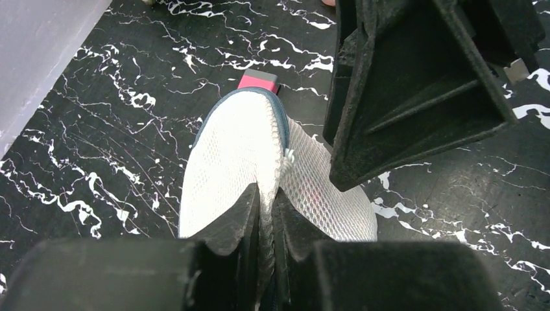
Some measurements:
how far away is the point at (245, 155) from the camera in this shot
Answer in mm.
158 mm

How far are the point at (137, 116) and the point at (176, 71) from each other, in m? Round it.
0.08 m

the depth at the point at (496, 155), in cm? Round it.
27 cm

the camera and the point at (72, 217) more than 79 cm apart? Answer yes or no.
No

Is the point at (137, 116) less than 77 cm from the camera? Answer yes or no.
Yes

